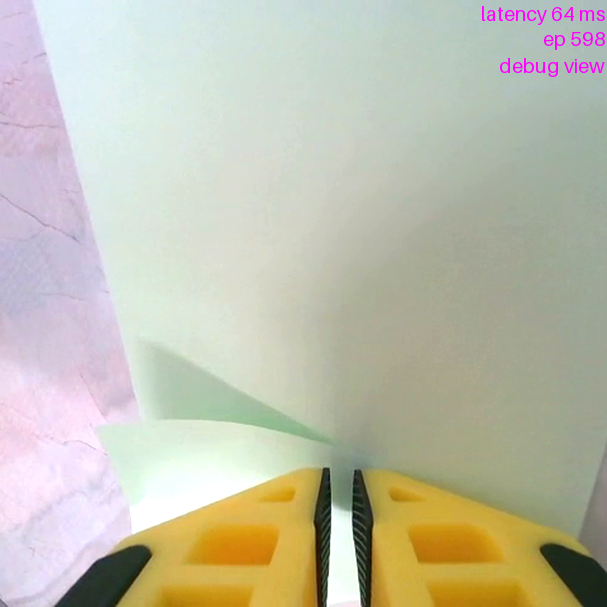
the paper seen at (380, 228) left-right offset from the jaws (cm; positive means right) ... 0.5
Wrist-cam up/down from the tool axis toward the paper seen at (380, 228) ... up
